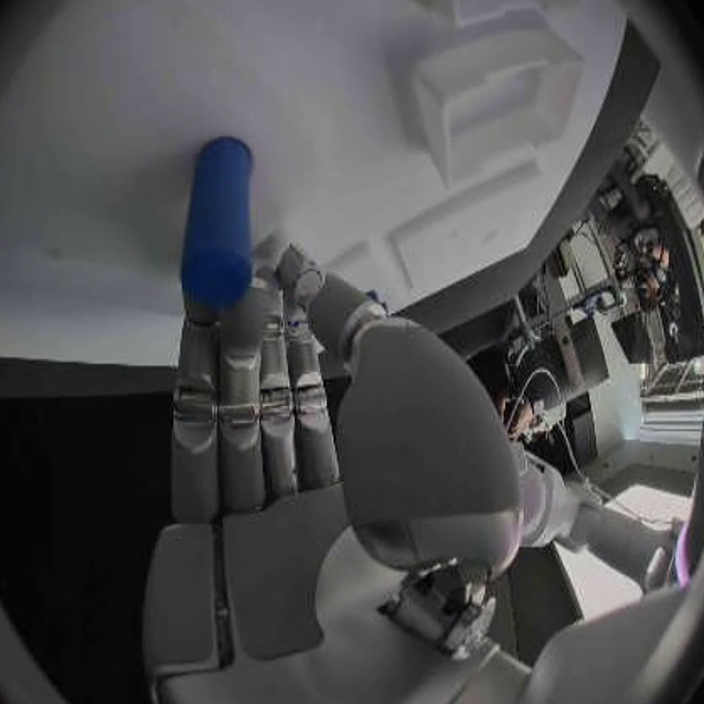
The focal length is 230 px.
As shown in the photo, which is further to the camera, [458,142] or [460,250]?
[460,250]

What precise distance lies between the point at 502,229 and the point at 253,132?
210mm

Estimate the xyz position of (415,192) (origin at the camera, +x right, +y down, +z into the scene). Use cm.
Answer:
(3.7, -7.2, 11.5)

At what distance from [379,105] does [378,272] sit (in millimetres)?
121

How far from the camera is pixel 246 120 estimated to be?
0.184 feet

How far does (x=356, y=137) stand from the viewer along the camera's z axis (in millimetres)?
76

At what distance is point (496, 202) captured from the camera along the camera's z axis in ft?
0.435

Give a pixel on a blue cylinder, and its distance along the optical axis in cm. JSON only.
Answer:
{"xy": [218, 211], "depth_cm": 4.6}

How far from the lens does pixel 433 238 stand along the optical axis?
154 millimetres

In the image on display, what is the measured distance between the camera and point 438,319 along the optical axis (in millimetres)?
476

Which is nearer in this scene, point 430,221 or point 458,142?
point 458,142

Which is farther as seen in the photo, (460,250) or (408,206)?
(460,250)

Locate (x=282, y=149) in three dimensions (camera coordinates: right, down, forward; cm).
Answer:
(-2.6, -6.2, 7.1)

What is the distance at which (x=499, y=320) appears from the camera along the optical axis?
1291 millimetres

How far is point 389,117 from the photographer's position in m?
0.071

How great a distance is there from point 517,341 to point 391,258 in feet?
4.717

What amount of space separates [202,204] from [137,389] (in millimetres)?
301

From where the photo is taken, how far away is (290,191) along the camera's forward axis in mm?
90
